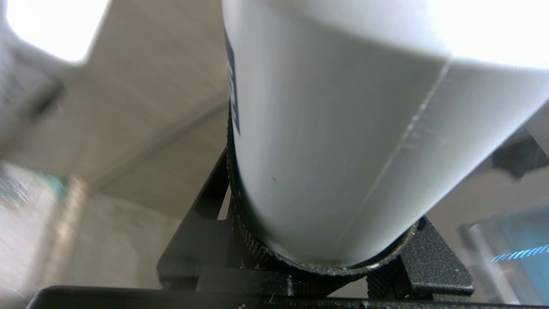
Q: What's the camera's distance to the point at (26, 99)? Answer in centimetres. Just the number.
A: 26.6
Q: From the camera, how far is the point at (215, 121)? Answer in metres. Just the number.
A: 0.662
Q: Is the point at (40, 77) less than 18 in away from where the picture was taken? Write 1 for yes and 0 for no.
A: 1
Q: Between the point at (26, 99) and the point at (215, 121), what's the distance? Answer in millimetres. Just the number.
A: 408
